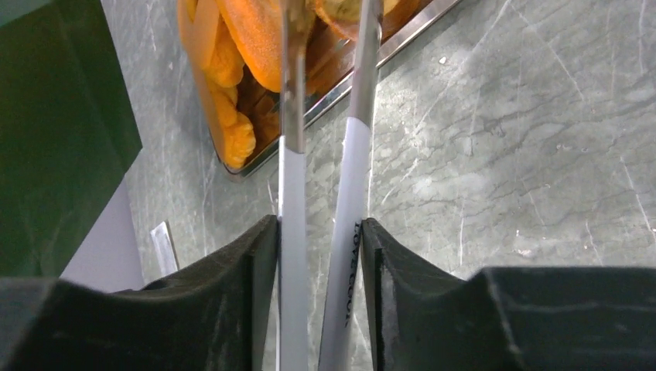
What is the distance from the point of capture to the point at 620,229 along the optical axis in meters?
0.161

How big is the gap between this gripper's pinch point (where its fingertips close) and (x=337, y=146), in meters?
0.143

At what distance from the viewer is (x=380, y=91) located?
248 millimetres

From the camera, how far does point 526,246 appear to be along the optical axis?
0.626 ft

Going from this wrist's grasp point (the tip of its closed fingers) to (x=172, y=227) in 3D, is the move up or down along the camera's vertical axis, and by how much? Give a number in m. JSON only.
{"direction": "down", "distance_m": 0.054}

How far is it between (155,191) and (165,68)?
0.701 ft

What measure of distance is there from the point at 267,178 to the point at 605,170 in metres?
0.282

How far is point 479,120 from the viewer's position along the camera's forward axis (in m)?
0.202

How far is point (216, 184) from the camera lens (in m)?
0.435

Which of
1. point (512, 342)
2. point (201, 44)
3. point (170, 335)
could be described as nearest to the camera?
point (512, 342)

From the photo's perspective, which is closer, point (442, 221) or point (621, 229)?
point (621, 229)

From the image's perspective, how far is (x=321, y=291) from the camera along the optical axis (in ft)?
1.033

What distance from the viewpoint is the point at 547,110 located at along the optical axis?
0.177 metres

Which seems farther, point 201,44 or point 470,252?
point 201,44

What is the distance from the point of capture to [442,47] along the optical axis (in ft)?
0.699

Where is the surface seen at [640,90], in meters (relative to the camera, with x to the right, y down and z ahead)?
(0.140, -0.043, 0.152)

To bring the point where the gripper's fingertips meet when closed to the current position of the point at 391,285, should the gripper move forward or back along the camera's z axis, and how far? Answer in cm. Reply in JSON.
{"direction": "back", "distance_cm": 6.9}

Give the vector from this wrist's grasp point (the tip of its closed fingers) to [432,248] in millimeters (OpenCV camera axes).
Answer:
(74, 26, 82)

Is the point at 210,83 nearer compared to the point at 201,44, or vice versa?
the point at 201,44

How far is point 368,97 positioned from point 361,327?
0.695 feet

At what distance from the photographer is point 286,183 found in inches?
5.46

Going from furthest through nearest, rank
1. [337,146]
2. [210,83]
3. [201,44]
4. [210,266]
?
[210,83] > [201,44] > [337,146] > [210,266]

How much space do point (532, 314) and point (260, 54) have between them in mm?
260

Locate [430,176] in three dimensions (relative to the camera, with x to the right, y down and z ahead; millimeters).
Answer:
(65, -5, 227)

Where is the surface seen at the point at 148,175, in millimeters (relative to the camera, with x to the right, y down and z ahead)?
(-341, -15, 612)

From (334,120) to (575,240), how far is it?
0.186 m

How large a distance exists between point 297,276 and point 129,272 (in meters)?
0.722
